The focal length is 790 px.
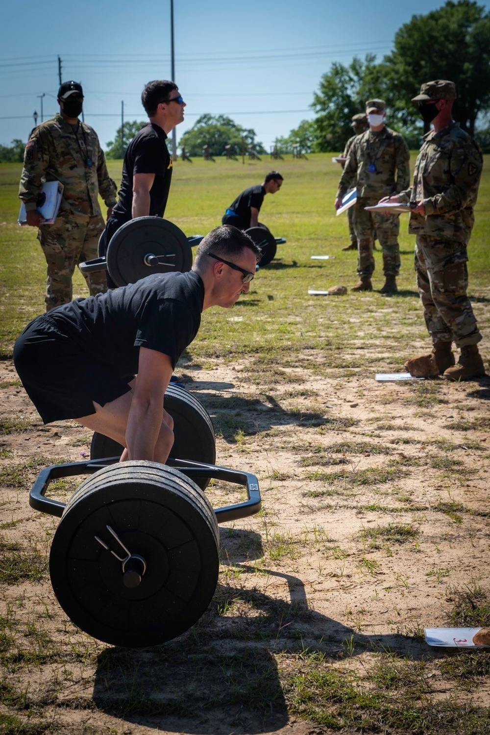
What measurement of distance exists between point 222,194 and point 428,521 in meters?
36.4

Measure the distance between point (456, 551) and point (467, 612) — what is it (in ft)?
2.34

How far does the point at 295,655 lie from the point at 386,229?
10891mm

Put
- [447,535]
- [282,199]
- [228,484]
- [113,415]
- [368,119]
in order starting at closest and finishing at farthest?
[113,415]
[447,535]
[228,484]
[368,119]
[282,199]

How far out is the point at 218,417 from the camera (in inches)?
271

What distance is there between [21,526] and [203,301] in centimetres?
198

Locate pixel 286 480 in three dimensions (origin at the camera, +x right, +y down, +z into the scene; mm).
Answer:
(294, 790, 5504)

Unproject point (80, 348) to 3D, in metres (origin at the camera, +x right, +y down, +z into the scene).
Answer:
(-0.80, -0.09, 3.84)

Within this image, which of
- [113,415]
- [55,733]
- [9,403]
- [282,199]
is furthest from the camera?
[282,199]

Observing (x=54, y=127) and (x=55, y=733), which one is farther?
(x=54, y=127)

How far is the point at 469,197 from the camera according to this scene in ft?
24.9

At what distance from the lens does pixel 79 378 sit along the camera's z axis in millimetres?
3826

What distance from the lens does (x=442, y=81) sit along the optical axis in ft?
24.5

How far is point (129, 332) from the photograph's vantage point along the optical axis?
369cm

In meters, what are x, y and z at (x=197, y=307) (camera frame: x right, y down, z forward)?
(-0.22, -0.27, 3.58)

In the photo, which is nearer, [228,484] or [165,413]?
[165,413]

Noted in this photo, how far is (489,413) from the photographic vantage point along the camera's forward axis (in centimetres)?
698

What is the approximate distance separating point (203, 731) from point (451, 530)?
2.28m

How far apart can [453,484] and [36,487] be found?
289 cm

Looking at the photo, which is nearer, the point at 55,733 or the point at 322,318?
the point at 55,733

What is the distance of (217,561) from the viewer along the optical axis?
3.26 metres

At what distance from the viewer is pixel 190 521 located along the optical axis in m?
3.22

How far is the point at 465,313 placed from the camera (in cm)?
775
